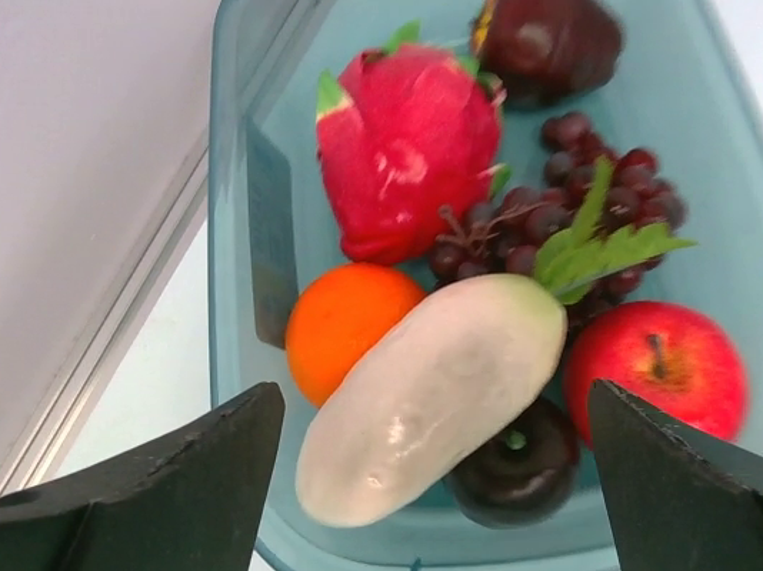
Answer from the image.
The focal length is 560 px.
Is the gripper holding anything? No, its dark jaws are apart and don't appear to be gripping anything.
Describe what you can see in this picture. Two dark gripper jaws reach over a pale blue container holding fruit and vegetable items, including a dragon fruit, dark grapes, a red apple, a round orange fruit, a white radish with green leaves and two dark, shiny items.
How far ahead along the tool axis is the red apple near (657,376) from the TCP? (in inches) 1.8 in
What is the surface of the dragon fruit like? It is bright pink with raised, leaf-like scales that have green tips.
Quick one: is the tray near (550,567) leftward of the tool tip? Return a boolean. false
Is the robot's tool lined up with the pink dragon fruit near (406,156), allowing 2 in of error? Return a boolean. true
